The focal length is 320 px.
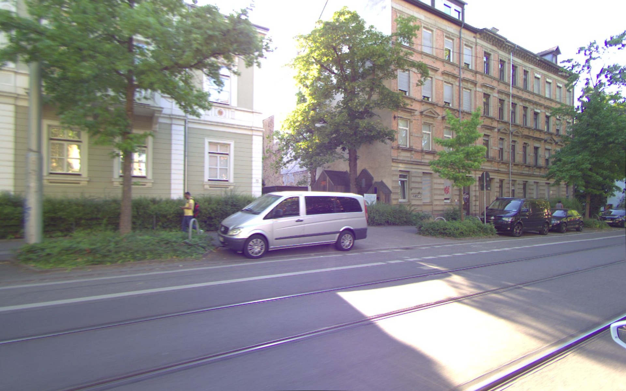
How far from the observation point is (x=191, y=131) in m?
14.8

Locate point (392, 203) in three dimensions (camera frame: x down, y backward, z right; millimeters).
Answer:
(333, -21329, 5136)

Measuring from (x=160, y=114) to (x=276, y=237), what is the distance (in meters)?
8.44

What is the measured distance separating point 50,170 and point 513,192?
110 ft

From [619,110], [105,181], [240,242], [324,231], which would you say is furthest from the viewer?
[619,110]

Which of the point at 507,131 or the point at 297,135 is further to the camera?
the point at 507,131

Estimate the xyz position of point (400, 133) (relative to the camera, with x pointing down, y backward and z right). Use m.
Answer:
(-4.30, -22.29, 5.95)

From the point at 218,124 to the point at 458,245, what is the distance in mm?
11711

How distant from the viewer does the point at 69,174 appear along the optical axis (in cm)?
1222

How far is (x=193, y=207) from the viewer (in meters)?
12.0

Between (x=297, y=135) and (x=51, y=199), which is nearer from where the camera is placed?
(x=51, y=199)

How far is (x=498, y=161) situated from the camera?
2811 cm

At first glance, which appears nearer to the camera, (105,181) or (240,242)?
(240,242)

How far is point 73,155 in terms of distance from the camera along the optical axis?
1261cm

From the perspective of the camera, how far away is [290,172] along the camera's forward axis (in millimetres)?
33071

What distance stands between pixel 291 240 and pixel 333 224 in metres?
1.53

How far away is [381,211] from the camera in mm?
18570

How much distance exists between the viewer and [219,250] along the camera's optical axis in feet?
31.6

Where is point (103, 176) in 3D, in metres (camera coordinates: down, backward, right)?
(-0.82, -12.83, -8.49)

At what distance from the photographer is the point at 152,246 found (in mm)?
8298

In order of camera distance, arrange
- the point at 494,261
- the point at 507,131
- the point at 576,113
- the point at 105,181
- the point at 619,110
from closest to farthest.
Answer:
the point at 494,261 < the point at 105,181 < the point at 619,110 < the point at 576,113 < the point at 507,131

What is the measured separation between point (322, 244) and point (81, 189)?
954 centimetres

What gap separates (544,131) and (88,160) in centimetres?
3794
